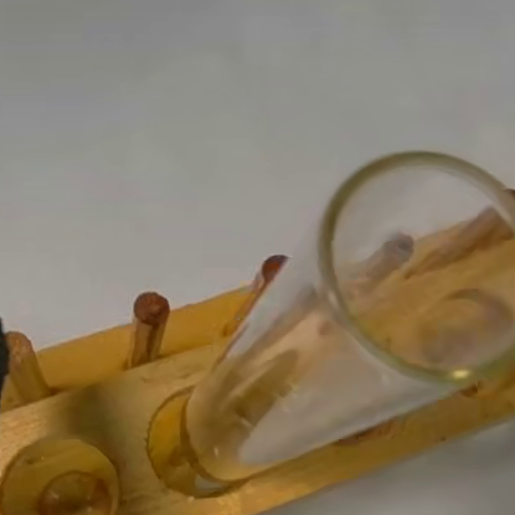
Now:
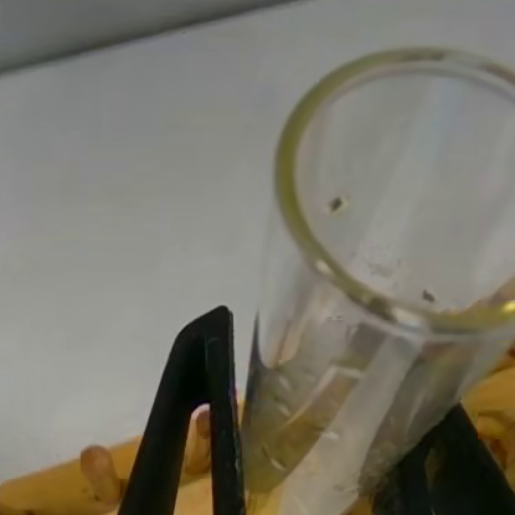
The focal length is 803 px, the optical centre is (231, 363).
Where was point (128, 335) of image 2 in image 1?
[62, 228]
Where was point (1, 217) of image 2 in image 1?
out of view
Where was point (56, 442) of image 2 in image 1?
out of view
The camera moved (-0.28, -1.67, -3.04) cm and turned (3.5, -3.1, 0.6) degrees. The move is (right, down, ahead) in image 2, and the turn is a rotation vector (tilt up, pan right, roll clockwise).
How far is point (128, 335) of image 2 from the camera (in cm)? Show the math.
Match in image 1: (62, 228)
Lens distortion: small
Corrected for the turn = (62, 228) rotated by (-3.5, 3.1, -0.6) degrees = (107, 281)
Disparity in y = 281 - 335 = -54 px
Pixels from centre = 281 - 363 = -82 px
Depth = (focal length * move down - pixels from centre * move ahead) / disparity = (803 * (-1.67) - (-82) * (-3.04)) / (-54) = (-1341.01 - 249.28) / (-54) = -1590.29 / (-54) = 29.4 cm
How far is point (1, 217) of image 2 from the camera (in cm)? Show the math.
Match in image 1: out of view, so can't triangulate
Estimated depth: about 29.9 cm
